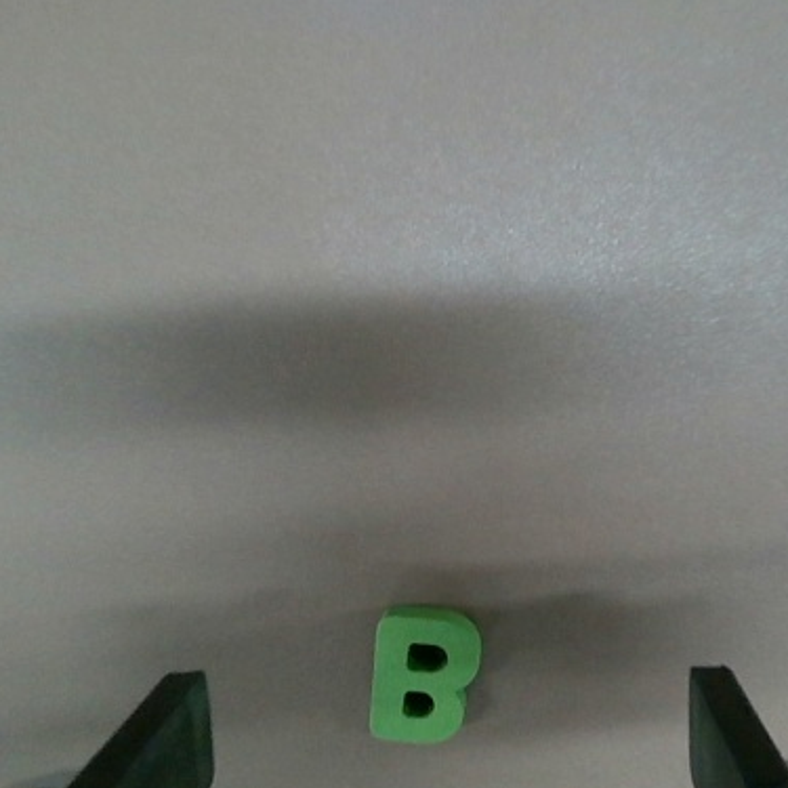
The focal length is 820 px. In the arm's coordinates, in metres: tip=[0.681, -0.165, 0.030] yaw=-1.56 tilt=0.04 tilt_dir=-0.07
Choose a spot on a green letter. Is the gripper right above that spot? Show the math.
Green letter: pixel (427, 646)
Spot straight below the gripper: (457, 630)
Error right in the image ~ -0.008 m
Error up in the image ~ -0.006 m
Image right, in the arm's axes = (cos(yaw), sin(yaw)) = (cos(-1.56), sin(-1.56)) = (0.011, -1.000)
Image up, in the arm's axes = (-sin(yaw), cos(yaw)) = (1.000, 0.011)
Move = error right * image right + error up * image up = -0.008 * (0.011, -1.000) + (-0.006) * (1.000, 0.011) = (-0.006, 0.008) m
New position = tip + move = (0.681, -0.165) + (-0.006, 0.008) = (0.675, -0.157) m
Length of the move = sqrt((-0.006)**2 + 0.008**2) = 0.010 m
Lined up (within 0.02 m)? 0.010 < 0.02, so yes
